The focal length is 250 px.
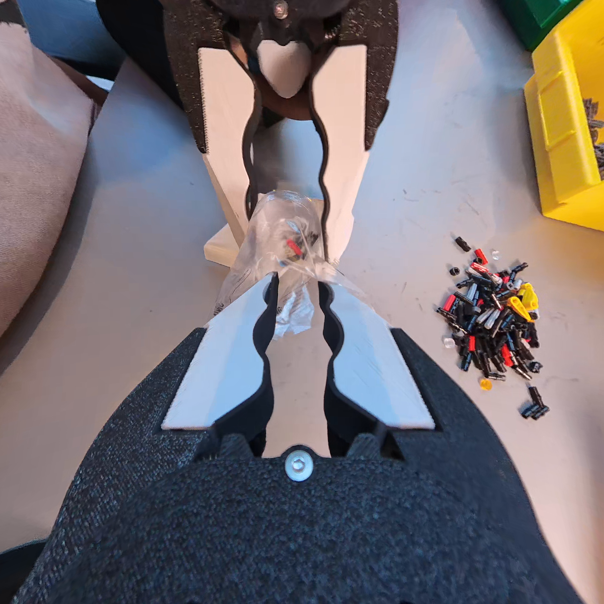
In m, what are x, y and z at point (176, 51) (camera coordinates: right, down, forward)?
(-0.055, -0.110, 0.111)

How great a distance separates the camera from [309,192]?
219 millimetres

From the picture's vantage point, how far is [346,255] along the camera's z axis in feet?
0.69

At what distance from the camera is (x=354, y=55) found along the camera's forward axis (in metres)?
0.11

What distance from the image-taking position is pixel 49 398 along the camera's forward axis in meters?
0.15

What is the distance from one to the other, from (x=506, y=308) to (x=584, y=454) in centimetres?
13.3

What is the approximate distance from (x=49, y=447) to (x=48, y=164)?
16.5 cm

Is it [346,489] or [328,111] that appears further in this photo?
[328,111]

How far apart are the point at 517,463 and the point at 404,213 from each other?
0.22 m

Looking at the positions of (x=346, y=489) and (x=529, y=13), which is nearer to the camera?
(x=346, y=489)

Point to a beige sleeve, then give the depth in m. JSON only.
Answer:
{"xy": [36, 163], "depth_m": 0.147}

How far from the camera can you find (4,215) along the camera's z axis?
132mm

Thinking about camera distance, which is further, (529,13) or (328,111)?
(529,13)

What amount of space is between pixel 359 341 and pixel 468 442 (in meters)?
0.04

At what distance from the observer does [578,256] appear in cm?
26.5

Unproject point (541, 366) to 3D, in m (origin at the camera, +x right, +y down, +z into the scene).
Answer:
(0.203, 0.055, 0.215)

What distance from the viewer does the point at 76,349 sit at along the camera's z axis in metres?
0.16

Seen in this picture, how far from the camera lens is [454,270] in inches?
8.95

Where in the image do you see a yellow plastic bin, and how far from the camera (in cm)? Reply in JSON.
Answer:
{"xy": [568, 137], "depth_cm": 23.7}
